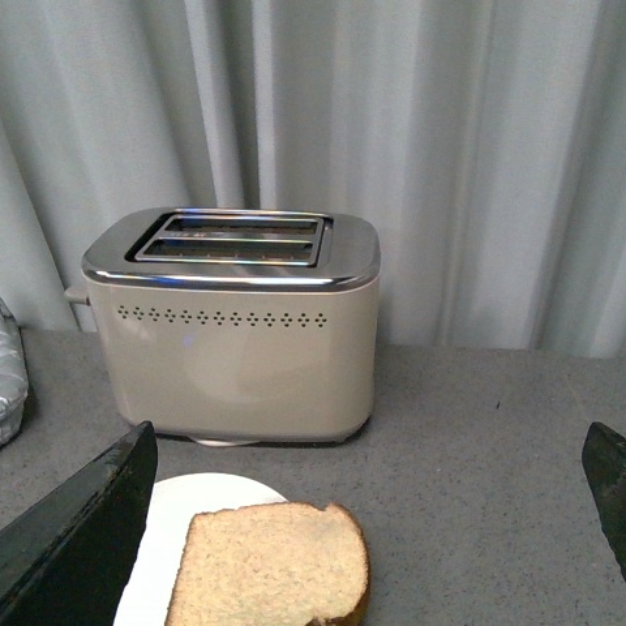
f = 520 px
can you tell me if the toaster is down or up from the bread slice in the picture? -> Up
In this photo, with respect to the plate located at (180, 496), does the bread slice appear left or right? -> Right
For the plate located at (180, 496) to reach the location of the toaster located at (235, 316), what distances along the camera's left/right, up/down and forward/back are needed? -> 5.0 centimeters right; 15.1 centimeters up; 2.1 centimeters back
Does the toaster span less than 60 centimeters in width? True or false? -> True
